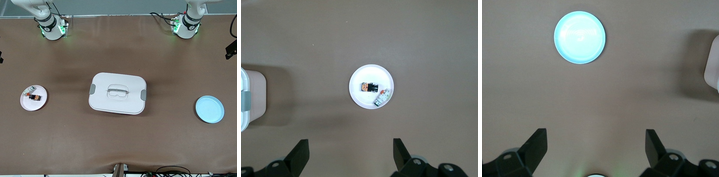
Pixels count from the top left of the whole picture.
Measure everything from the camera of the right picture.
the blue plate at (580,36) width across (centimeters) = 18.5
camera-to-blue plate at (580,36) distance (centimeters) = 60.3
